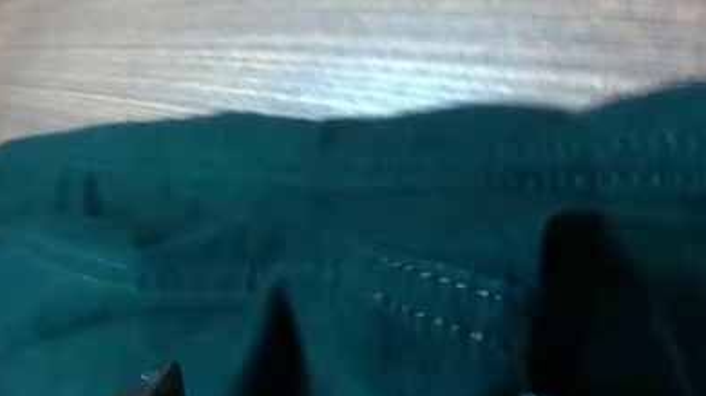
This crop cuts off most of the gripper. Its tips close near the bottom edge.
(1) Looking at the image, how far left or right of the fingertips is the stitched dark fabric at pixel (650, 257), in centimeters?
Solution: The left/right gap between the gripper fingers and the stitched dark fabric at pixel (650, 257) measures 5.4 cm right.
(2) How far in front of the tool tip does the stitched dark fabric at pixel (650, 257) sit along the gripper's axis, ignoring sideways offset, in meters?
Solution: The stitched dark fabric at pixel (650, 257) lies ahead of the gripper tips, along the gripper axis, by 0.019 m.
